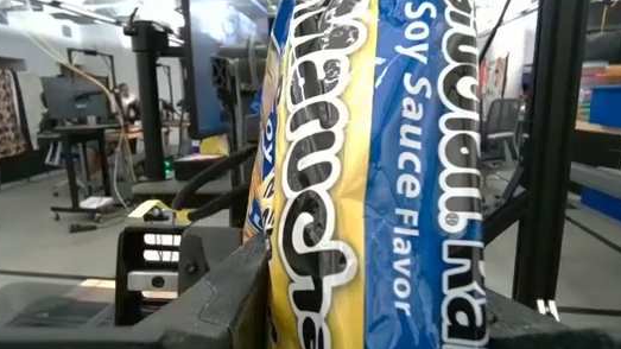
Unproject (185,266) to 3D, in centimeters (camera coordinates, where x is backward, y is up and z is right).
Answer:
(-18.1, -4.4, -6.0)

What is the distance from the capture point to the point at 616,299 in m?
2.31

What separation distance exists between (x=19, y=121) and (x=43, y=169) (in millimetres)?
708

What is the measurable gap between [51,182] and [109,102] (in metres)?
1.95

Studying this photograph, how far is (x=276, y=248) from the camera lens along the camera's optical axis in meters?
0.08

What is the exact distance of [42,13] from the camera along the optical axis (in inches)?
200.79

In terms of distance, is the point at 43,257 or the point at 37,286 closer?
the point at 37,286

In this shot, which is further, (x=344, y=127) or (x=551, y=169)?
(x=551, y=169)

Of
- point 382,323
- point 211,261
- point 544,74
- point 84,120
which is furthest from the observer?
point 84,120

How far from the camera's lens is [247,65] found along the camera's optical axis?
16.55 inches

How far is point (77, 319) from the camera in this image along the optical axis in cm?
56.6

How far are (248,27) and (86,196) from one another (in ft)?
12.52

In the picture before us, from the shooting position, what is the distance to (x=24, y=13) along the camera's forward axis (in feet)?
16.50

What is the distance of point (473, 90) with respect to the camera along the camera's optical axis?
0.07 meters

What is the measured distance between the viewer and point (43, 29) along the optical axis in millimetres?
5104

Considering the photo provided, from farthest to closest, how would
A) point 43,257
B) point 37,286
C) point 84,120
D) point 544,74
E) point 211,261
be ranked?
point 84,120, point 43,257, point 37,286, point 544,74, point 211,261

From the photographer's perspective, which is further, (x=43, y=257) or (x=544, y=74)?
(x=43, y=257)

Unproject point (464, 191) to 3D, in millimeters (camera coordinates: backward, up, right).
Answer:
(-66, -3, 26)

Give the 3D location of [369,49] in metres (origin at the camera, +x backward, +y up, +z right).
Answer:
(-0.080, 0.026, 0.012)

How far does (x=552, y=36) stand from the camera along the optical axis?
41.7 centimetres

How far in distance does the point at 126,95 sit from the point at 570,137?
470.3cm

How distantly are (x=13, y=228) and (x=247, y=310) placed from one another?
4497mm

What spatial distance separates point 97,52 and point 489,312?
19.053ft
